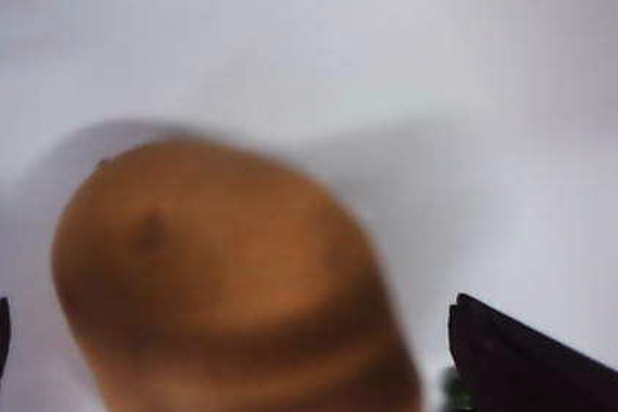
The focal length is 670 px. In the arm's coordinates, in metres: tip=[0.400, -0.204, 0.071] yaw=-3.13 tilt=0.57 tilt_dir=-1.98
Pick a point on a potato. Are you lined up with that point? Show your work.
Potato: at (237, 339)
Spot straight below the gripper: (233, 320)
Error right in the image ~ -0.002 m
Error up in the image ~ -0.003 m
Image right, in the arm's axes = (cos(yaw), sin(yaw)) = (cos(-3.13), sin(-3.13)) = (-1.000, -0.012)
Image up, in the arm's axes = (-sin(yaw), cos(yaw)) = (0.012, -1.000)
Move = error right * image right + error up * image up = -0.002 * (-1.000, -0.012) + (-0.003) * (0.012, -1.000) = (0.002, 0.003) m
New position = tip + move = (0.400, -0.204) + (0.002, 0.003) = (0.402, -0.201) m
Length of the move = sqrt(0.002**2 + 0.003**2) = 0.004 m
Lined up (within 0.02 m)? 0.004 < 0.02, so yes
